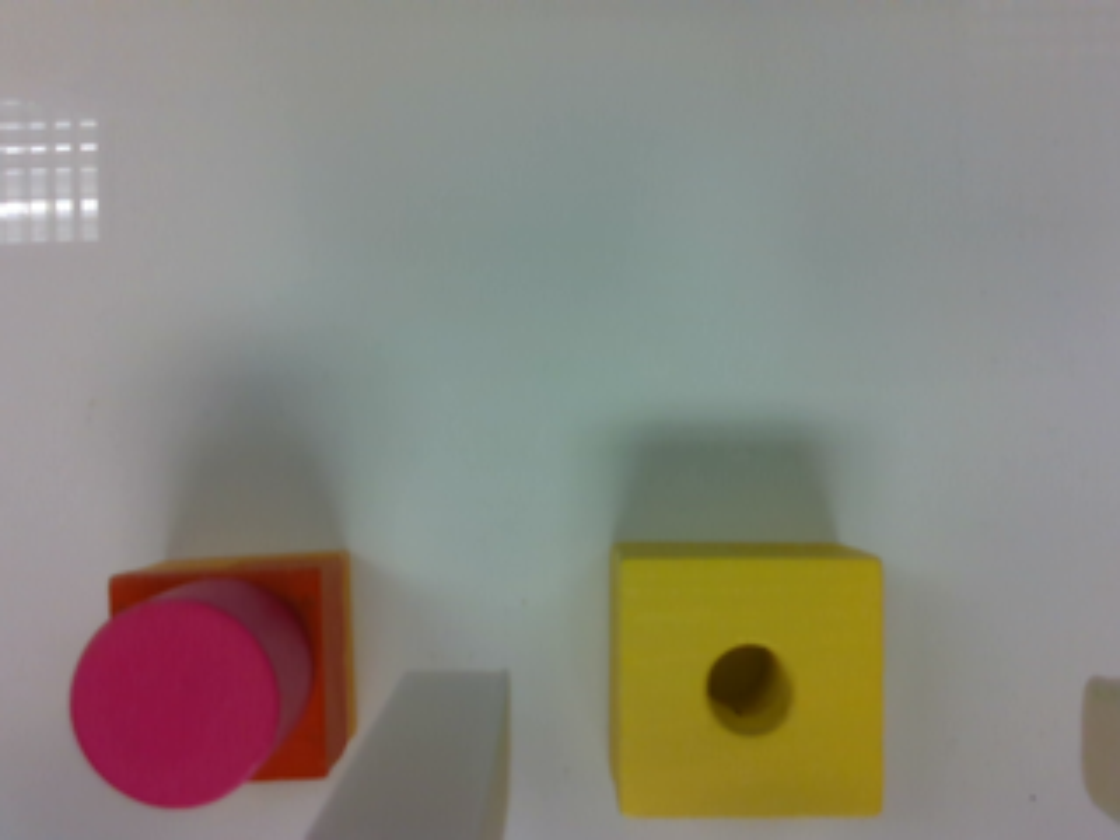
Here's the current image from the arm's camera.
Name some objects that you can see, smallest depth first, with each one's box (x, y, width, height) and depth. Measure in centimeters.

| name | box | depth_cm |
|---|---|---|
| pink cylinder | [70, 578, 242, 230] | 18.1 |
| red block | [108, 553, 249, 227] | 20.7 |
| yellow block with hole | [612, 542, 270, 274] | 22.5 |

